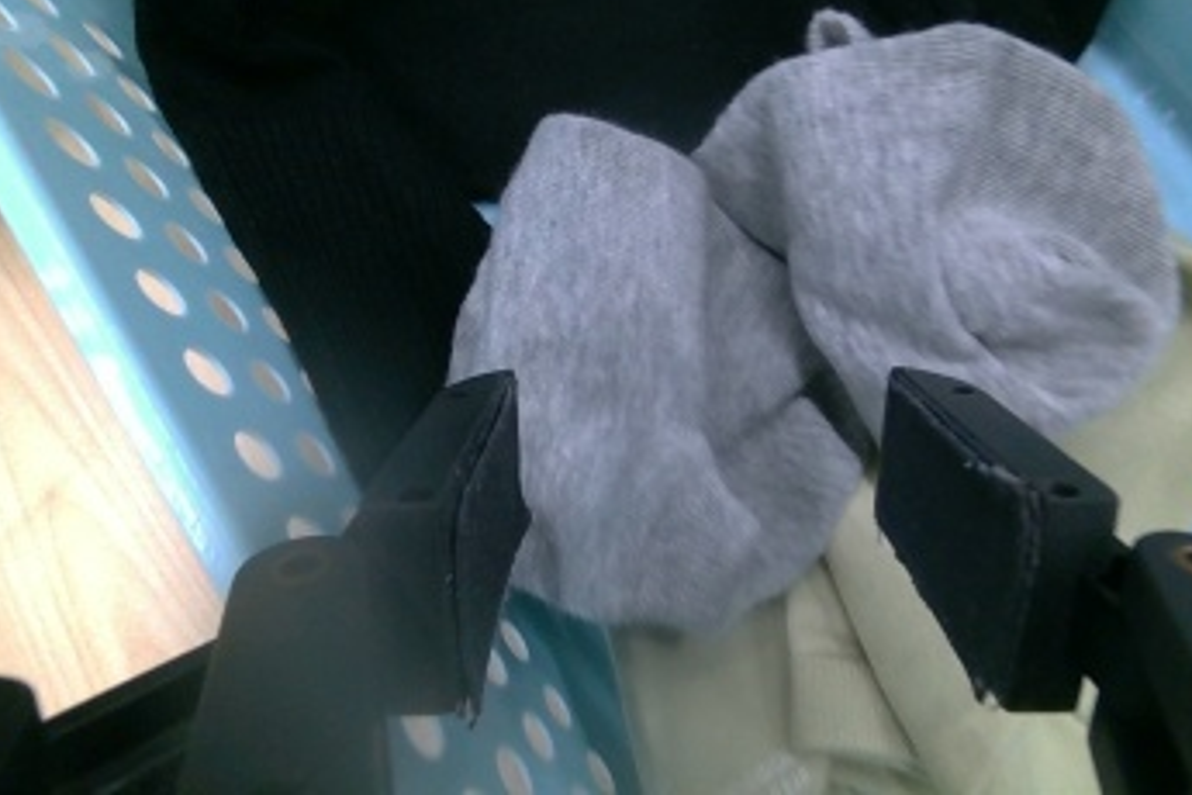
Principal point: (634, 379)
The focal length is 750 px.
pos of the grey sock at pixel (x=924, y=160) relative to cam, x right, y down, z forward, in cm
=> (4.7, -3.6, 12.2)
